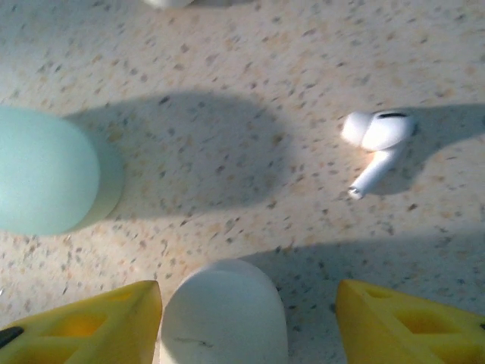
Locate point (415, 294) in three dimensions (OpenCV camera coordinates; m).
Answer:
(0.065, 0.042, 0.111)

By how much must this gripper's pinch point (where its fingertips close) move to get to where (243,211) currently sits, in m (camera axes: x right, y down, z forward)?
(-0.001, -0.024, 0.022)

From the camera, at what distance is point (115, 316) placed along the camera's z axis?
0.068 metres

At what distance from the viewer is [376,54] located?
112 mm

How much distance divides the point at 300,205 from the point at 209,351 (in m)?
0.059

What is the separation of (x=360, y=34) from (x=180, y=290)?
0.371ft

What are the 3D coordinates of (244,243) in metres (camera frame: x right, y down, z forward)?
(0.000, 0.022, 0.115)

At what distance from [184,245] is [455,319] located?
0.286 feet

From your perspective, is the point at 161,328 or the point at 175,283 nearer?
the point at 161,328

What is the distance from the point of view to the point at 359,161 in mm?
113

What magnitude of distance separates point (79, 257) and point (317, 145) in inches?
4.13

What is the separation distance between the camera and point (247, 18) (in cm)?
11.5

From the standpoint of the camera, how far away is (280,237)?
115 millimetres

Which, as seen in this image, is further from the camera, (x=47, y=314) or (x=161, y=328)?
(x=161, y=328)

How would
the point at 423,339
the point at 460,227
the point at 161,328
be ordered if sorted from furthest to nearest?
the point at 460,227, the point at 161,328, the point at 423,339

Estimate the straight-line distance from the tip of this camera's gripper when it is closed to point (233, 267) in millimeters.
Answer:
11

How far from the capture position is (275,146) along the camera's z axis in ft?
0.376

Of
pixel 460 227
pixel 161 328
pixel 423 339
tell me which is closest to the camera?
pixel 423 339

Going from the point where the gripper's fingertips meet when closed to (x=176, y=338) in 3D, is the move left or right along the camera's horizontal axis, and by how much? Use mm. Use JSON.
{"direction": "left", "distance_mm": 21}

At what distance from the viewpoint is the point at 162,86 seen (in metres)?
0.117

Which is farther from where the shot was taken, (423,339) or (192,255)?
(192,255)

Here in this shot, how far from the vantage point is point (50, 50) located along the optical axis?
0.394ft

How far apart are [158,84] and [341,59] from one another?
72 mm

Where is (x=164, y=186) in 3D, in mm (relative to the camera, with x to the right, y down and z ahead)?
(-31, 0, 117)

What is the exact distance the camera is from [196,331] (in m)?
0.087

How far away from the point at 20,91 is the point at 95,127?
0.036 metres

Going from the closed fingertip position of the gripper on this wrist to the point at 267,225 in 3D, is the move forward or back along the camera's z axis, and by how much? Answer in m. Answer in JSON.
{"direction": "forward", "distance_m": 0.022}
